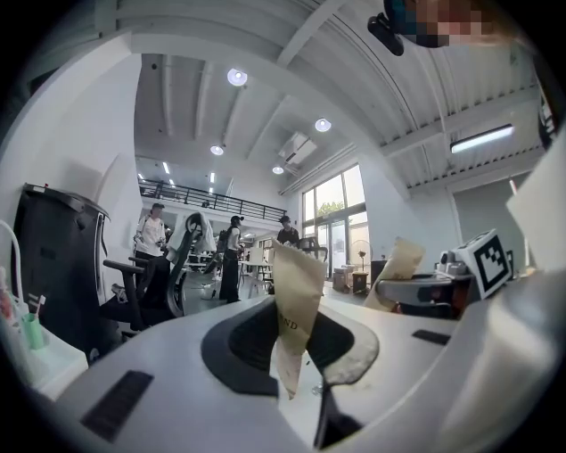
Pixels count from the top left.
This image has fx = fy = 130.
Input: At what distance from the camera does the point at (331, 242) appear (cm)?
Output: It's roughly 502.8 centimeters from the lens.
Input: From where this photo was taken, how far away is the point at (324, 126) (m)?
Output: Somewhere near 3.683 meters.
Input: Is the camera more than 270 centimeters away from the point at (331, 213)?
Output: yes
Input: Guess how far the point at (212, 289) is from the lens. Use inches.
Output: About 109.1 inches.
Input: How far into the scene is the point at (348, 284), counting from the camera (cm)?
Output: Approximately 326.5 centimeters.
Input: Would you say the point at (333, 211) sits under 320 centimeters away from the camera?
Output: no
